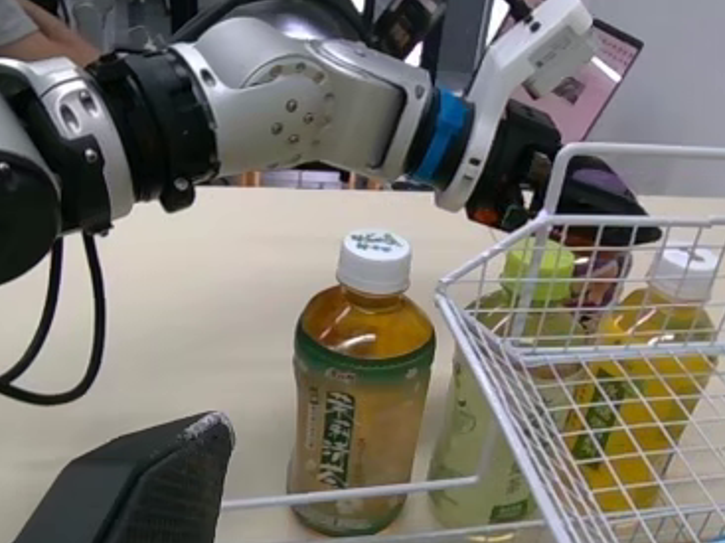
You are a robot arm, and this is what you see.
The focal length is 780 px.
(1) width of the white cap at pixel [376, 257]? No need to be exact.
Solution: 28 mm.
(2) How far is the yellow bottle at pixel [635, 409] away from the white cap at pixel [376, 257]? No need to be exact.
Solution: 138 mm.
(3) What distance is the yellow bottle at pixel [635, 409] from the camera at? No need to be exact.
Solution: 350 mm.
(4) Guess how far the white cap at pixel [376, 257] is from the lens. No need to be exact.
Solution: 300 mm.
